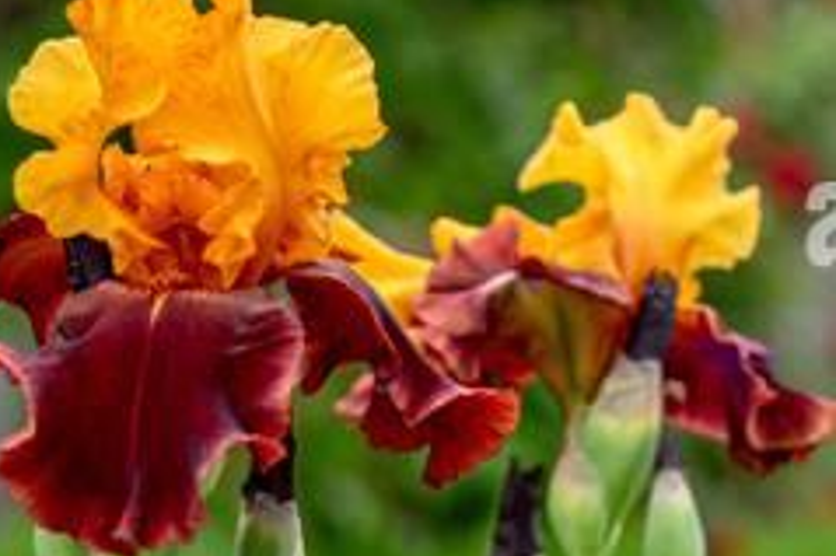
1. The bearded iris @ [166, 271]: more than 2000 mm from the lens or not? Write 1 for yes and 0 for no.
0
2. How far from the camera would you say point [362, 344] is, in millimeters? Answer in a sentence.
The distance between the camera and point [362, 344] comes out to 820 mm.
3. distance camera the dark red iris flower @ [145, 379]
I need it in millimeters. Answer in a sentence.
Along the camera's viewing axis, the dark red iris flower @ [145, 379] is 769 mm out.
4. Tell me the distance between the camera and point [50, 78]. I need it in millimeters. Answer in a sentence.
Relative to the camera, point [50, 78] sits at a depth of 792 mm.
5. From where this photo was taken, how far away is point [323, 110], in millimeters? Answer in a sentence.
The estimated depth of point [323, 110] from the camera is 793 mm.
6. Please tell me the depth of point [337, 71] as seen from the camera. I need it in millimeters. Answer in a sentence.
The camera sees point [337, 71] at a depth of 792 mm.
